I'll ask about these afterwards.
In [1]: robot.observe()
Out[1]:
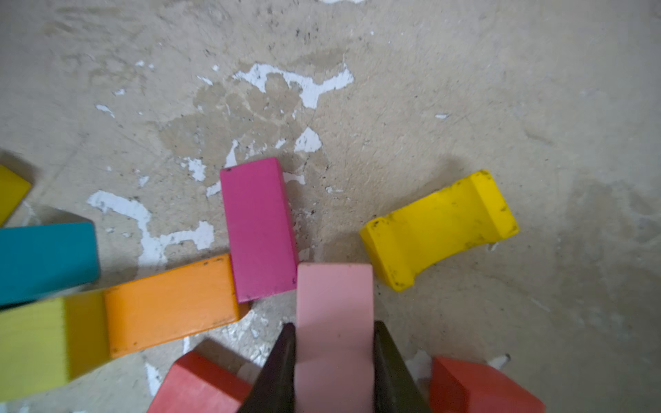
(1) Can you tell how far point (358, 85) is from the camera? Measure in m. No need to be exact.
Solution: About 0.14 m.
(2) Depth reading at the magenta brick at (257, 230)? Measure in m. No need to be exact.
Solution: Depth: 0.11 m.
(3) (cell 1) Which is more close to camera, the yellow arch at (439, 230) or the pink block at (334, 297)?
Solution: The pink block is closest.
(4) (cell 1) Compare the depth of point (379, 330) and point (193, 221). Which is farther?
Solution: Point (193, 221) is farther.
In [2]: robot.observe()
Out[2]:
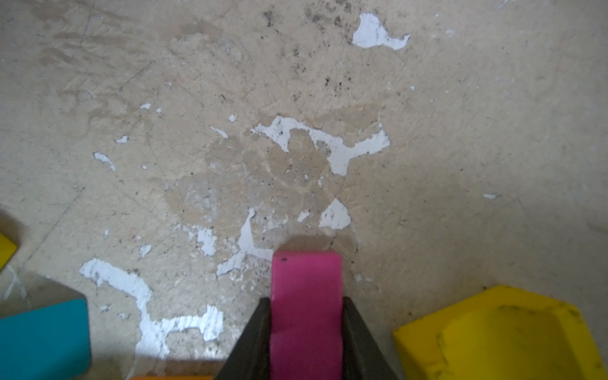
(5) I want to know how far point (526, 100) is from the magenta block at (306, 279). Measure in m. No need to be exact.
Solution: That's roughly 0.14 m.
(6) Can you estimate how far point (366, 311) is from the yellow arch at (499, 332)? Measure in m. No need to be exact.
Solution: Looks like 0.05 m.
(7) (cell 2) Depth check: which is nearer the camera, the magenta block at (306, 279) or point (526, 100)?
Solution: It's the magenta block at (306, 279).
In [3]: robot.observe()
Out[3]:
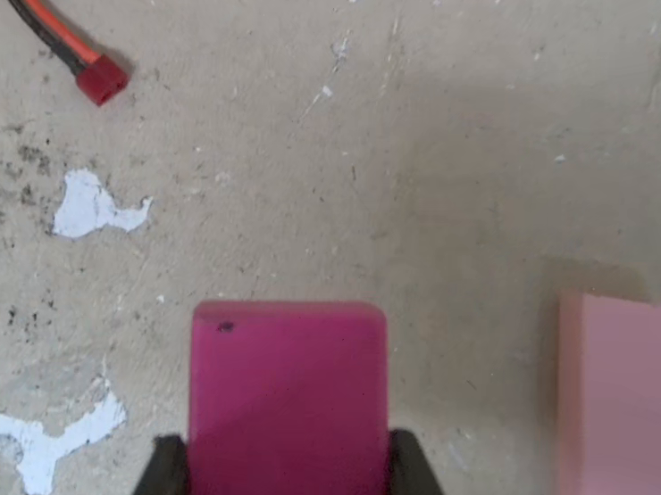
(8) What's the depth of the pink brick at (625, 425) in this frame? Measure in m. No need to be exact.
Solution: 0.18 m from the camera.
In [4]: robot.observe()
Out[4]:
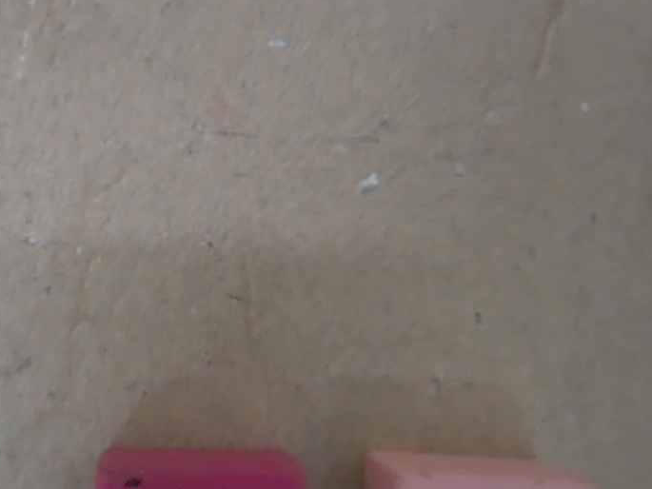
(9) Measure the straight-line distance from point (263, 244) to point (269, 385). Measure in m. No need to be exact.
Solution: Estimated: 0.02 m.
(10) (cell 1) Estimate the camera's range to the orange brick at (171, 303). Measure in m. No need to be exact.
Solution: That's 0.10 m.
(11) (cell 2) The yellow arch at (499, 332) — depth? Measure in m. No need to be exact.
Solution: 0.09 m, roughly.
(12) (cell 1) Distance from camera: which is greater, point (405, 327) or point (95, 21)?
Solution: Point (95, 21), it's more distant.
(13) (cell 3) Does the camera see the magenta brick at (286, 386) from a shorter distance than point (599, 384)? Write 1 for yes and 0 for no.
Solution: 1
